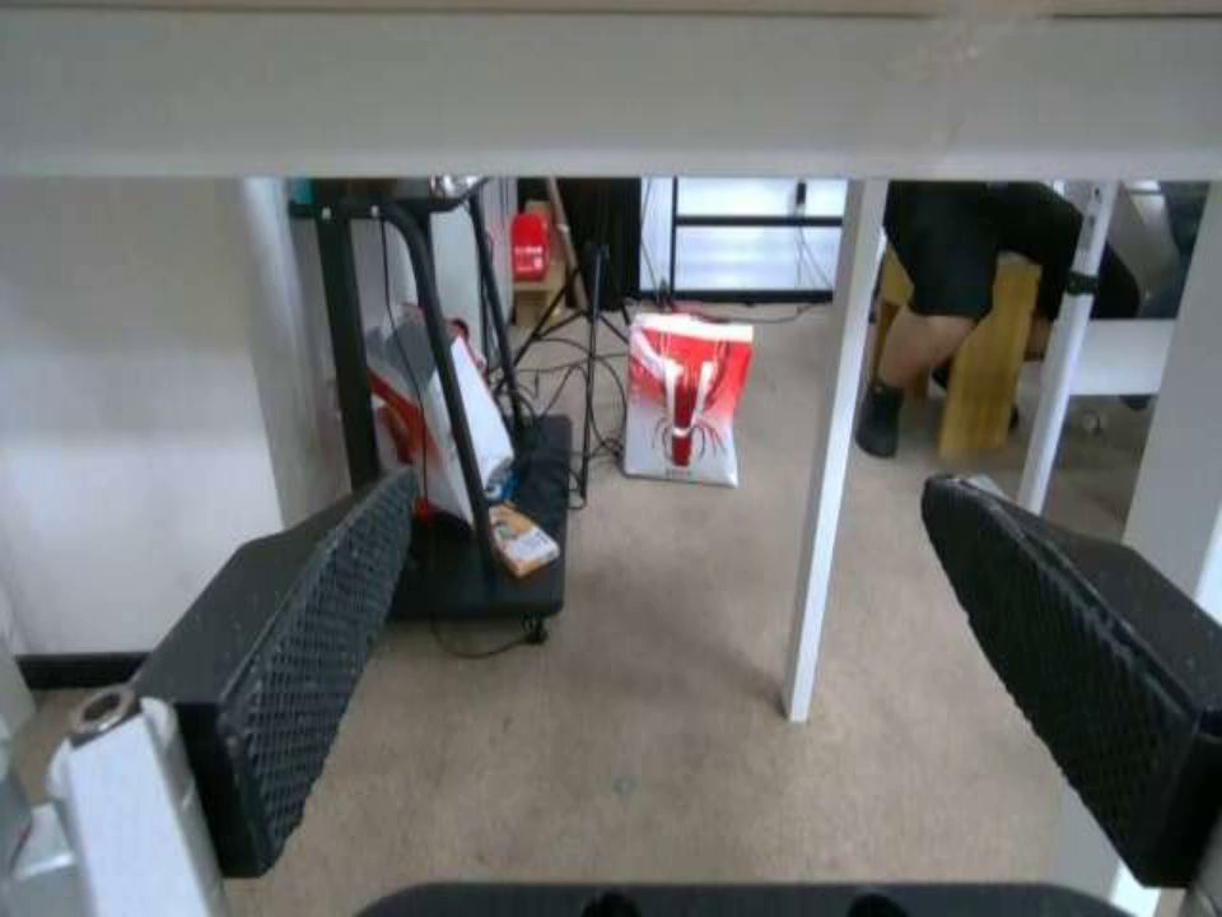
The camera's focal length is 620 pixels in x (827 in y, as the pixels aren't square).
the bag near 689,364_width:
26.1 centimeters
